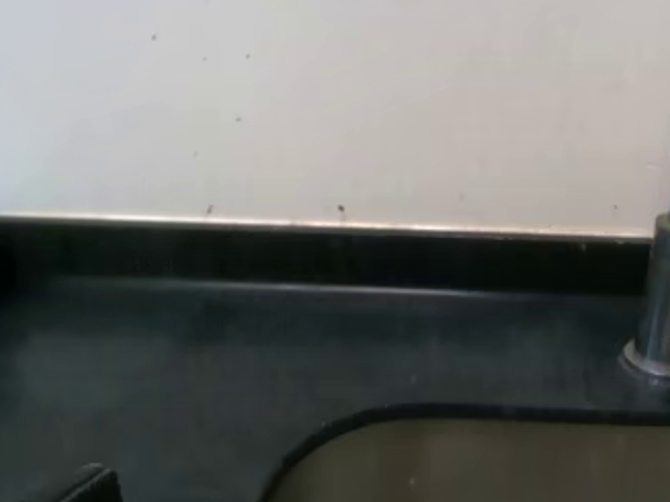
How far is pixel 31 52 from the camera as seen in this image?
0.500 meters

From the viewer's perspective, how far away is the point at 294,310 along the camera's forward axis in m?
0.485

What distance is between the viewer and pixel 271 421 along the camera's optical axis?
37.5 cm

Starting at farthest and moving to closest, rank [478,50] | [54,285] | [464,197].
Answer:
[54,285]
[464,197]
[478,50]

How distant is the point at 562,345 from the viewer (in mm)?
421

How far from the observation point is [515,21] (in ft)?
1.397

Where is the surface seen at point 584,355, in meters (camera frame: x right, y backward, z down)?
(0.160, -0.409, 0.067)

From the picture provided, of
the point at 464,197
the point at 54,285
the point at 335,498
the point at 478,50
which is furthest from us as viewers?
the point at 54,285

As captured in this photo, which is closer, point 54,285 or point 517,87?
point 517,87

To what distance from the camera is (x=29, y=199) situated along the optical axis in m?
0.548

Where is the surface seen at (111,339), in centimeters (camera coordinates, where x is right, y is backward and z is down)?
(-14.4, -47.1, 5.9)

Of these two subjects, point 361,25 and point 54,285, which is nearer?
point 361,25

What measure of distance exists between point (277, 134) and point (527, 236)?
191mm

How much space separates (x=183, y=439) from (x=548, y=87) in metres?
0.313

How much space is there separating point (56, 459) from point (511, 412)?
0.789 ft

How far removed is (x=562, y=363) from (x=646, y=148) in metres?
0.164

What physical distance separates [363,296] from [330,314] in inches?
1.36

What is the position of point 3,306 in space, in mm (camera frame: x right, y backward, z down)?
(-233, -522, 41)

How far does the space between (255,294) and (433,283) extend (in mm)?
132

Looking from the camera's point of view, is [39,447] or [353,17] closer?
[39,447]

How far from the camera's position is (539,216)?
47.3cm

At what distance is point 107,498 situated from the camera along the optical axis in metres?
0.098

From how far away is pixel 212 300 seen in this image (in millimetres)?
507
